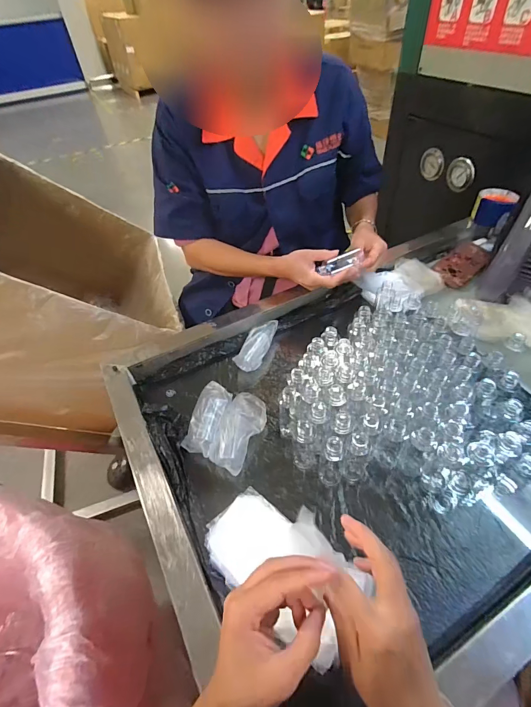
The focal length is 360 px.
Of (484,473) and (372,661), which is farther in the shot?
(484,473)

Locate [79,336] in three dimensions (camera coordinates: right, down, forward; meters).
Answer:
(-0.369, -0.033, 0.706)

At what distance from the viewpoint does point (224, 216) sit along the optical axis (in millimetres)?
730

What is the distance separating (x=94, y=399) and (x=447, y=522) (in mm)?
708

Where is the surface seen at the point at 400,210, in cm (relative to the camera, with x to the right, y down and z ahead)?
(46.0, -48.7, 120.8)

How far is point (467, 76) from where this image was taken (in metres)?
0.869

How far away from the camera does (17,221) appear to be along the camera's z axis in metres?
0.969

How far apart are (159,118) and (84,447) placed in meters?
0.943

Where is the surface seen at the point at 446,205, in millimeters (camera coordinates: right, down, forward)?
(529, -434, 1037)

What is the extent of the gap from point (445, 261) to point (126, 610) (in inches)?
35.51

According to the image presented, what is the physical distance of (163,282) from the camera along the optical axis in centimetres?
98.0

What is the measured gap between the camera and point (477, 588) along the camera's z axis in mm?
409

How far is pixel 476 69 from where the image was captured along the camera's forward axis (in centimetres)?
84.4

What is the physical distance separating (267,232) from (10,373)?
22.69 inches

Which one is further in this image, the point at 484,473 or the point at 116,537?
the point at 116,537

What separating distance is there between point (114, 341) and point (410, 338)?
0.564 m

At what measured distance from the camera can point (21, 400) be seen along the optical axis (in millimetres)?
718

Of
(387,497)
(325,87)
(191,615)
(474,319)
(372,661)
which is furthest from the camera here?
(325,87)

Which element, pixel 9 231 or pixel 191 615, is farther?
pixel 9 231

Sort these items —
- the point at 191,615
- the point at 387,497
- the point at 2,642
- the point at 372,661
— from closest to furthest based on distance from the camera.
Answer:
the point at 372,661
the point at 191,615
the point at 387,497
the point at 2,642

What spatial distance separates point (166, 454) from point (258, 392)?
18.9 centimetres

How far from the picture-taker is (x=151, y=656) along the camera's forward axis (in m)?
0.544

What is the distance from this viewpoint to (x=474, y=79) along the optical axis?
33.83 inches
